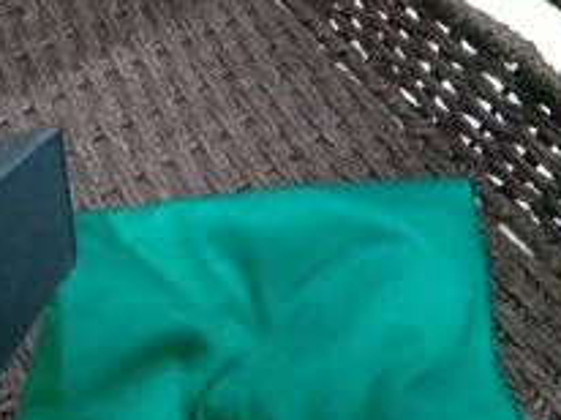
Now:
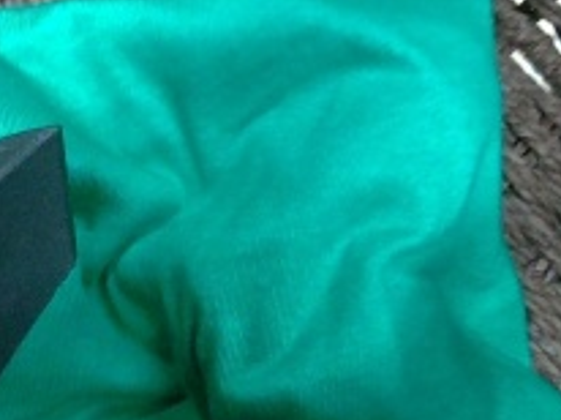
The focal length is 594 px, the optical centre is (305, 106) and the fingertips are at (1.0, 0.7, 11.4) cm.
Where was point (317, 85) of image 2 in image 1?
[346, 258]
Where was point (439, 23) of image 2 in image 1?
[432, 209]
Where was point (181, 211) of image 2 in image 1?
[250, 356]
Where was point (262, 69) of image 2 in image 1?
[308, 247]
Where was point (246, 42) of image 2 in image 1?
[296, 228]
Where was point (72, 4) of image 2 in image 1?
[173, 204]
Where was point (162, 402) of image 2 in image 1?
out of view
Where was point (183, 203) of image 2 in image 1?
[251, 350]
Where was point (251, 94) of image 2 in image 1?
[300, 265]
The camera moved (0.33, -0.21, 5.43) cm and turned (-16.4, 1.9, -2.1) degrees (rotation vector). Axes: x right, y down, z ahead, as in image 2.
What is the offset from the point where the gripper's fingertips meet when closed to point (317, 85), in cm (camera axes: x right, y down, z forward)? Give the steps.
In image 1: (346, 258)
Lens distortion: small
Corrected for the turn = (346, 258) rotated by (16.4, -1.9, 2.1) degrees = (323, 86)
Disparity in x = 323 - 317 = 6 px, too small to triangulate
Estimated depth ≈ 12.2 cm
Right of the camera = (x - centre x) × depth / focal length = (317 - 305) × 12.2 / 594 = 0.2 cm
Down from the camera = (y - centre y) × depth / focal length = (85 - 106) × 12.2 / 594 = -0.4 cm
From the fingertips = (right, down, depth) - fingertips = (0.2, -0.4, 12.2) - (1.0, 0.7, 11.4) = (-0.8, -1.1, 0.8) cm
Between the fingers? maybe
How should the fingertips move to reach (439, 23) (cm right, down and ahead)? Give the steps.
In image 1: (432, 209)
Lens distortion: small
Corrected for the turn = (432, 209) rotated by (16.4, -1.9, 2.1) degrees = (410, 42)
Disparity in x = 410 - 439 = -29 px
Pixels from centre = 410 - 305 = 105 px
Depth = (focal length × move right - pixels from centre × move ahead) / disparity = (594 × 0.33 - 105 × 5.43) / (-29) = (196.02 - 570.15) / (-29) = -374.13 / (-29) = 12.9 cm
Right of the camera = (x - centre x) × depth / focal length = (439 - 305) × 12.9 / 594 = 2.9 cm
Down from the camera = (y - centre y) × depth / focal length = (23 - 106) × 12.9 / 594 = -1.8 cm
From the fingertips = (right, down, depth) - fingertips = (2.9, -1.8, 12.9) - (1.0, 0.7, 11.4) = (1.9, -2.5, 1.5) cm
Between the fingers? no
